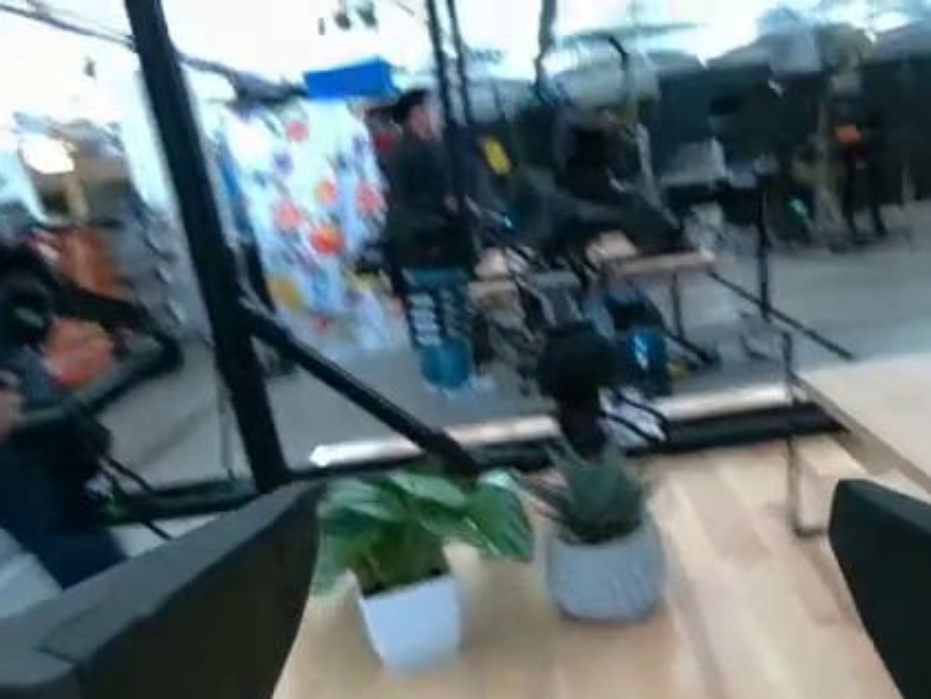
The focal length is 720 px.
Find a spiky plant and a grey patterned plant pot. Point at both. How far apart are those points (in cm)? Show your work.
Spiky plant: pixel (596, 503), depth ≈ 53.2 cm
Grey patterned plant pot: pixel (605, 581), depth ≈ 50.8 cm
Offset across the image ≈ 5.2 cm
Depth offset = 53.2 - 50.8 = 2.4 cm
Distance = √(offset across the image² + depth offset²) = √(5.2² + 2.4²) = 5.7 cm
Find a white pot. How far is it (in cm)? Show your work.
Position in the image: (411, 614)
Opposite edges: (370, 637), (460, 614)
Size in the image = √((460 - 370)² + (637 - 614)²) = 93 px
Physical size ≈ 6.4 cm
Distance = focal length · physical size / size in the image = 720 · 6.4 / 93 = 49.5 cm
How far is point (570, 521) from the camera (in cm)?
54.4
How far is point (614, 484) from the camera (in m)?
0.537
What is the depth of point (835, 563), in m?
0.572
